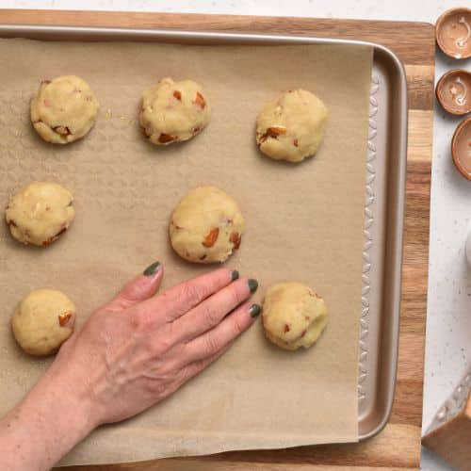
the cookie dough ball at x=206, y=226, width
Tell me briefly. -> 6.1 cm, roughly.
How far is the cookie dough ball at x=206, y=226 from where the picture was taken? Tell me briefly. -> It's about 79.2 cm away.
